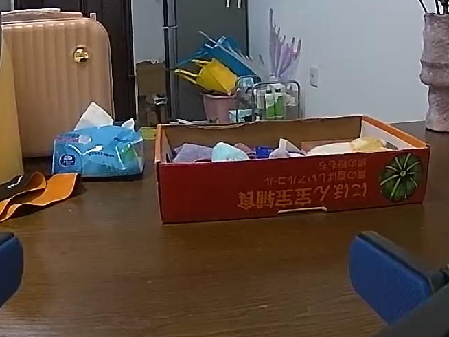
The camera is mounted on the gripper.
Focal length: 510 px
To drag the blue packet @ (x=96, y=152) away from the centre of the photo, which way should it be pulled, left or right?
left
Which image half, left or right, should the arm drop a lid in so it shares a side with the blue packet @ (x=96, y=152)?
left
